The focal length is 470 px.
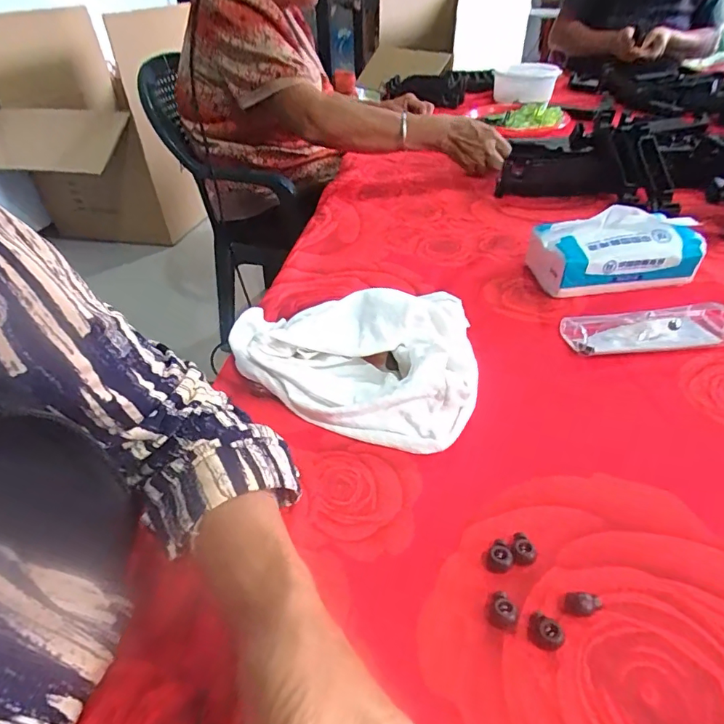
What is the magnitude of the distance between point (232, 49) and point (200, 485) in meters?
0.803

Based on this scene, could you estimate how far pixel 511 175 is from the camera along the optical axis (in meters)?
0.737

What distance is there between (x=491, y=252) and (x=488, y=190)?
0.211 m

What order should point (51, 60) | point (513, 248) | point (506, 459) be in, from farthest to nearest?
point (51, 60)
point (513, 248)
point (506, 459)

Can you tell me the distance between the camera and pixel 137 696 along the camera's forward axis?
0.832 feet

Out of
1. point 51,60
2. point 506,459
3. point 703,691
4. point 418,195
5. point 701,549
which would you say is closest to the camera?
point 703,691

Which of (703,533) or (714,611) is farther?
(703,533)

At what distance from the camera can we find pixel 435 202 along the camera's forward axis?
2.439 feet

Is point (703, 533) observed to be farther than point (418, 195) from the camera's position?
No

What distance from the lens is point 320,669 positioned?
196mm

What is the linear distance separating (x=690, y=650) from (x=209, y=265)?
1730mm

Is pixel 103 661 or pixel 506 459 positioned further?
pixel 506 459

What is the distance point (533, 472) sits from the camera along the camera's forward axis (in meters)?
0.345

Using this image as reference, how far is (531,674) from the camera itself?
249mm

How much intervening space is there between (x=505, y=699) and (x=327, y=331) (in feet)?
0.958

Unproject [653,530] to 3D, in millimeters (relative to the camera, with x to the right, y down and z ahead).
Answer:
(190, 109, 305)

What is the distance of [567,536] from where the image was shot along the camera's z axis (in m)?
0.307

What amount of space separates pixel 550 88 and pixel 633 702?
1.218 meters

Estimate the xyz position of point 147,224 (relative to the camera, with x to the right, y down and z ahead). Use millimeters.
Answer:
(-794, -509, 1732)

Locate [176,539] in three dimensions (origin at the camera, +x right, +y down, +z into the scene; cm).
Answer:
(-10.9, 10.4, 27.6)

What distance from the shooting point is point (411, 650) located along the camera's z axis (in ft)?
0.861

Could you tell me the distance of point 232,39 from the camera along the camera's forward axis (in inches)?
31.11

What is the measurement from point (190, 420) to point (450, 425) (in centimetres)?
19.6
